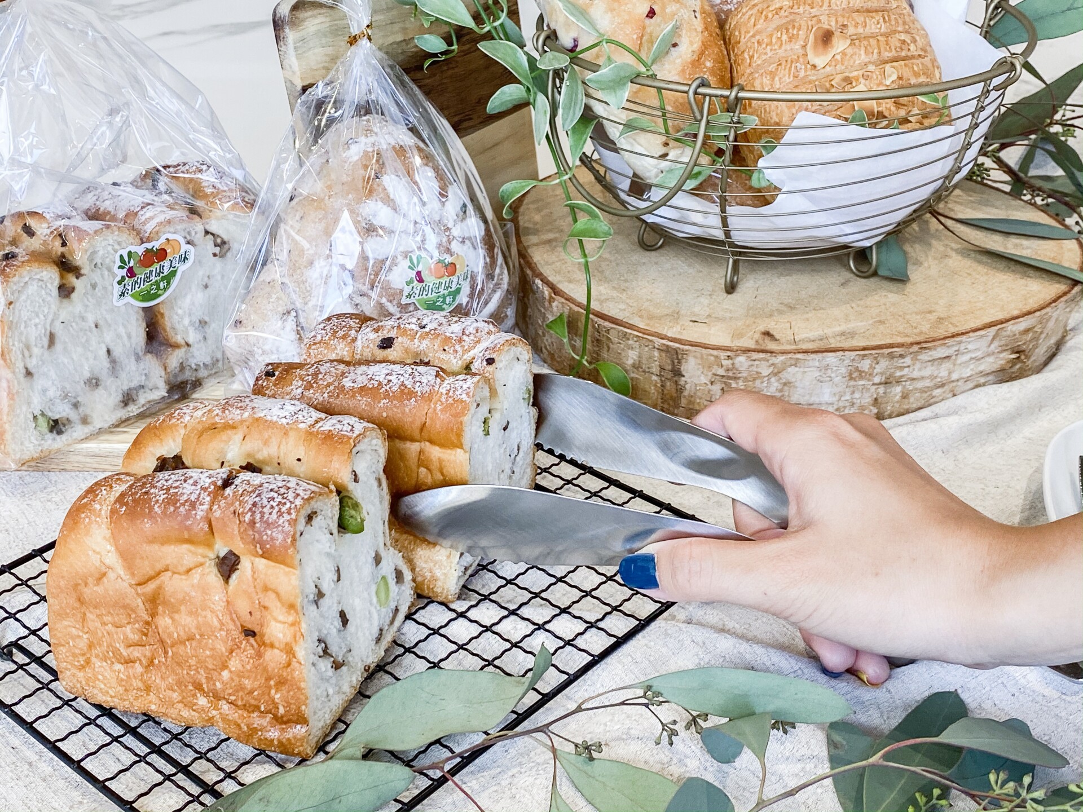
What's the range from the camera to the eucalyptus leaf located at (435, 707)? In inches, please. The depth is 18.3 in.
